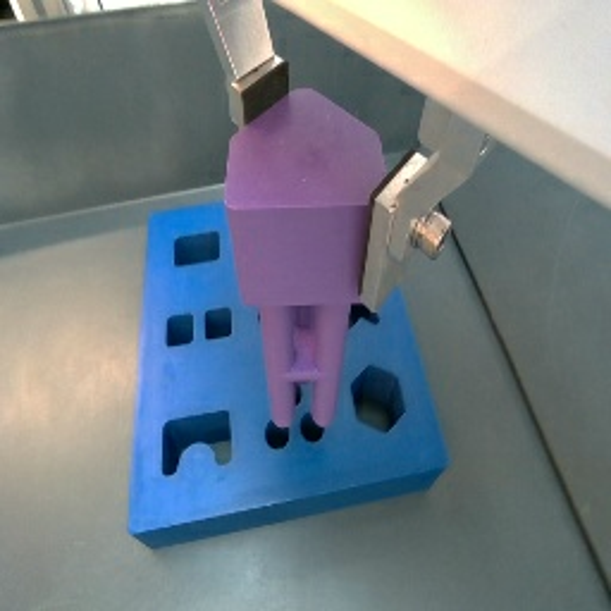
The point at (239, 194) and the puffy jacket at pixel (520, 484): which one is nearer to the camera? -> Not in this picture
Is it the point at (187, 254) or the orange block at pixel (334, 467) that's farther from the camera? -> Not found
What's the camera's distance to the blue block at pixel (239, 468)? Measure in mm. Just the number. -> 266
What depth would a depth sensor at the camera report for the point at (89, 373)? Measure in mm. Just the number. -> 353
Camera-to-point at (483, 354) range? Measure in mm. Just the number. -> 363
